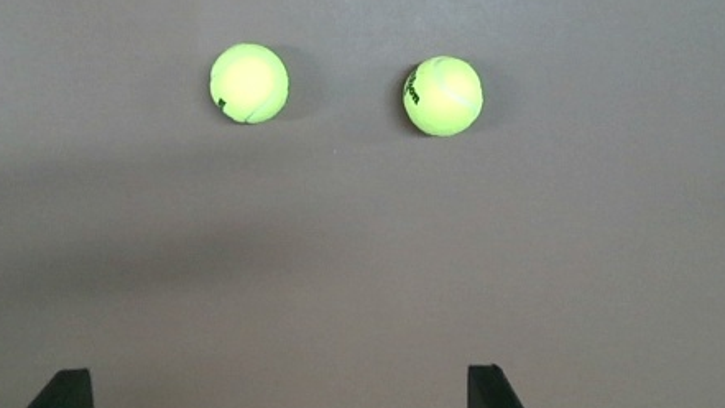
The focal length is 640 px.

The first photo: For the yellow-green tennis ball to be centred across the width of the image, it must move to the right.
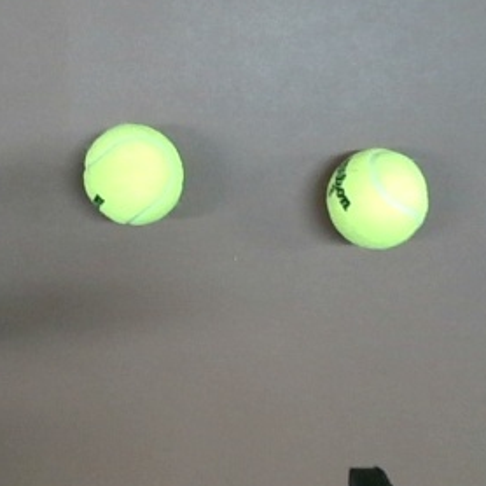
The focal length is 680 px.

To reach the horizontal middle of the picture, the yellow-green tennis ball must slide left.
